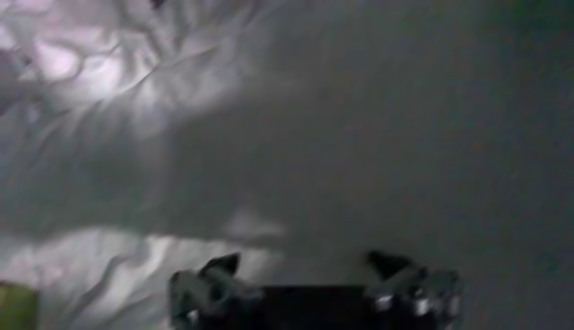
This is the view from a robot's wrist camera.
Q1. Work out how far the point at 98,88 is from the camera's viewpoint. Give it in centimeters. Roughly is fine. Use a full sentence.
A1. The camera sees the point at 98,88 at a depth of 23cm.

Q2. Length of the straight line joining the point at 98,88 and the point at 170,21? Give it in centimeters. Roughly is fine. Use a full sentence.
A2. As the crow flies, the point at 98,88 to the point at 170,21 is 8cm.

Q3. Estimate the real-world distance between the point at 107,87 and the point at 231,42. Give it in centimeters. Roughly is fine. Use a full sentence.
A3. The distance of the point at 107,87 from the point at 231,42 is about 11cm.

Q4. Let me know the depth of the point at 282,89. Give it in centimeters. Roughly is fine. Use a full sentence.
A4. Along the camera's viewing axis, the point at 282,89 is 21cm out.

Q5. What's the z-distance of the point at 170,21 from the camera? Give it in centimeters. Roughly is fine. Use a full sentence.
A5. In camera coordinates, the point at 170,21 has a depth of 23cm.

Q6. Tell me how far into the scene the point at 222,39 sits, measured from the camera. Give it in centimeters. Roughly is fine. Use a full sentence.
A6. The camera is separated from the point at 222,39 by 22cm.

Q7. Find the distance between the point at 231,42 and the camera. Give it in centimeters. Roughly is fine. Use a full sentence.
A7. The distance between the lens and the point at 231,42 is 22cm.

